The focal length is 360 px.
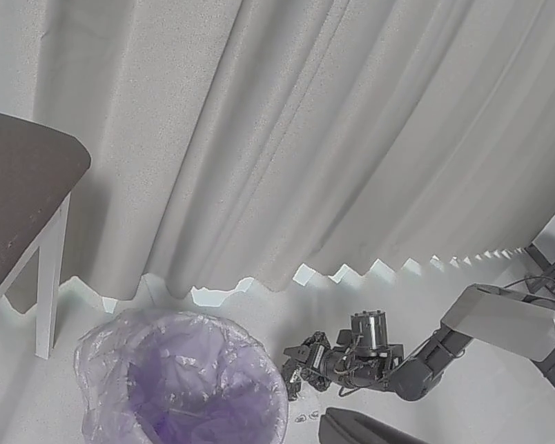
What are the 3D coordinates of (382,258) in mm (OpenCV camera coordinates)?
(387, 128, 1362)

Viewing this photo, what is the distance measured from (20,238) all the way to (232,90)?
456 millimetres

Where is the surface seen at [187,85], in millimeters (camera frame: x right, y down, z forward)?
(-116, -193, 477)

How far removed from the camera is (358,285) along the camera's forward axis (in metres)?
1.258

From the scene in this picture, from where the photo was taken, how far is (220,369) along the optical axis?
0.529 meters

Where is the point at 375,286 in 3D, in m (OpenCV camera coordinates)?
(0.355, 0.220, 1.310)

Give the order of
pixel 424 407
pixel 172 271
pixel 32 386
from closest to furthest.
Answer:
pixel 32 386 → pixel 172 271 → pixel 424 407

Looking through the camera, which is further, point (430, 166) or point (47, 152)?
point (430, 166)

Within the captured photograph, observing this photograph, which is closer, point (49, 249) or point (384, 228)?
point (49, 249)

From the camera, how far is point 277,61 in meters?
0.532

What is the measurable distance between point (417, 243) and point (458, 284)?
510mm

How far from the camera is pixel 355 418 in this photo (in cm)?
8.9

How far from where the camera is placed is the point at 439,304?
4.733 ft

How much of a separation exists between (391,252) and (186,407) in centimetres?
97.9

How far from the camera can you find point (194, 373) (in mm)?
532

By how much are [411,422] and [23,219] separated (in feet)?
3.324

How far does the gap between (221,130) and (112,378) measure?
1.438 ft

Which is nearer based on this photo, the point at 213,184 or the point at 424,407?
the point at 213,184

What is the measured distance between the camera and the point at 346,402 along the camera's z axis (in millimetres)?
853

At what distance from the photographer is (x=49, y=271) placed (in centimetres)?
40.3

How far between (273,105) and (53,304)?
45.8 centimetres

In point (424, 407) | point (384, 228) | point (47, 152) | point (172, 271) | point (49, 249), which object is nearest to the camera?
point (47, 152)

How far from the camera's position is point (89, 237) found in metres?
0.614
